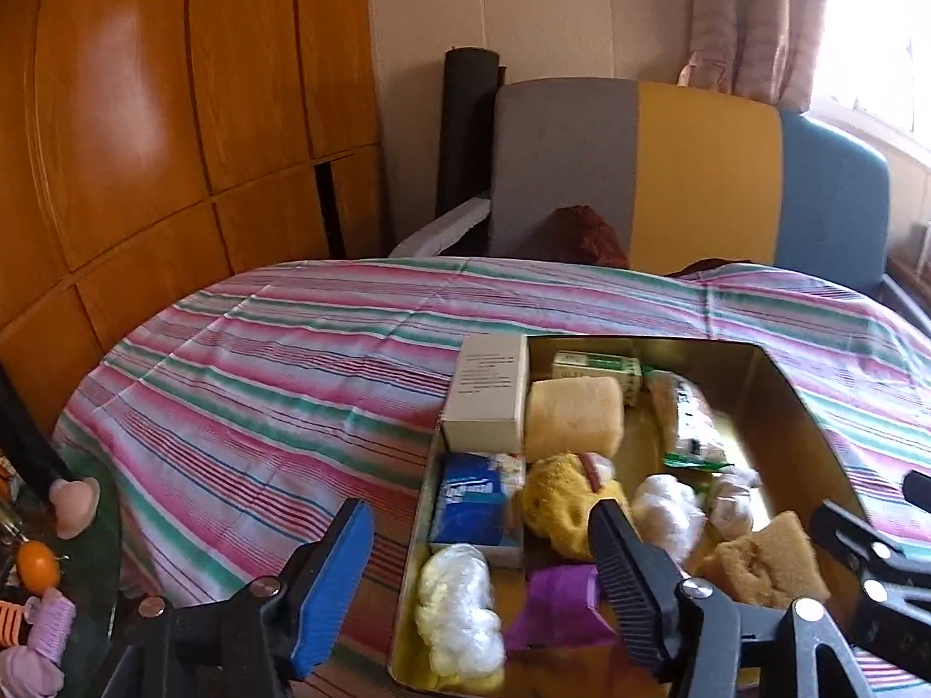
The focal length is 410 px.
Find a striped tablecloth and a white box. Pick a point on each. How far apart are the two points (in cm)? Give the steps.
Striped tablecloth: at (274, 396), depth ~ 38.6 cm
White box: at (489, 389), depth ~ 28.0 cm
Offset in the image plane ~ 21.6 cm
Depth offset = 38.6 - 28.0 = 10.6 cm
Distance = sqrt(offset in the image plane**2 + depth offset**2) = sqrt(21.6**2 + 10.6**2) = 24.1 cm
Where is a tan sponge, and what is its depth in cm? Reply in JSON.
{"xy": [769, 564], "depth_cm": 17.0}
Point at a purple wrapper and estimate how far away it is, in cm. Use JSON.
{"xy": [560, 604], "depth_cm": 17.6}
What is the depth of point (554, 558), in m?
0.23
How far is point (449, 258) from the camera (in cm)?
61.1
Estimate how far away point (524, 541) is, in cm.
23.8
